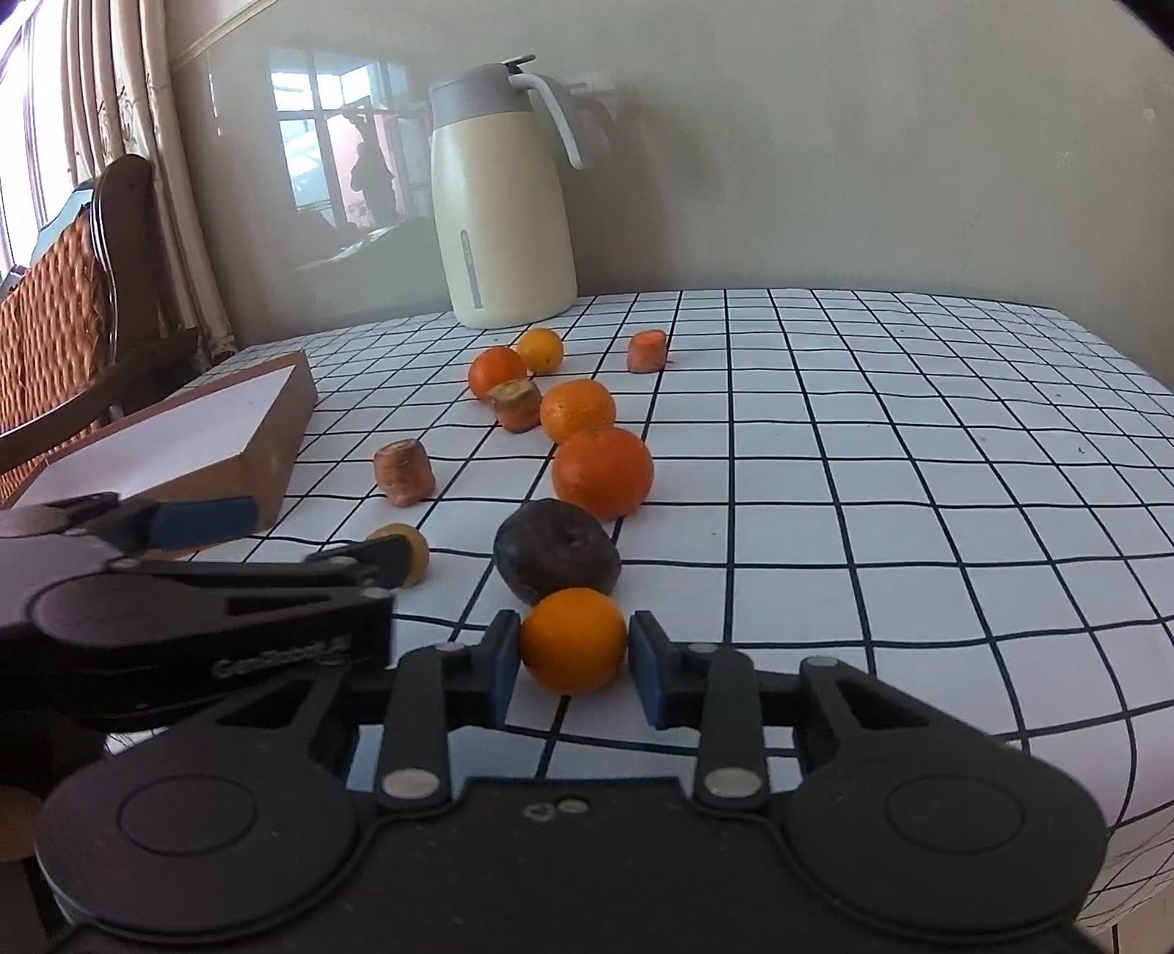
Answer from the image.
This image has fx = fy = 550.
- Could you tell me whether the brown carrot stump located at x=405, y=478 would fit into a gap 66 mm wide? (Y/N)
- Y
- How far off is the dark round fruit located at x=548, y=548 from the cardboard box located at x=230, y=435, in millimeters?
- 366 mm
- Based on this photo, what's the distance between the cream thermos jug located at x=499, y=207 and the brown carrot stump located at x=405, y=478, in millimeters?
- 328 mm
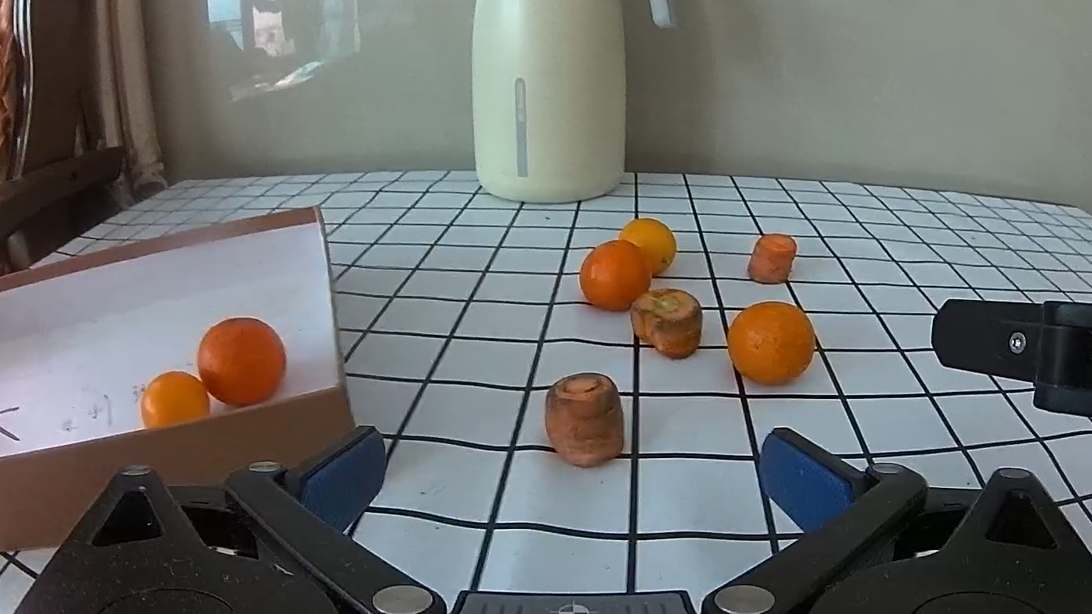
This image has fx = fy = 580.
- How far off is the carrot stub located at x=771, y=262 from the brown carrot stump located at x=581, y=406, in millimeters?
- 190 mm
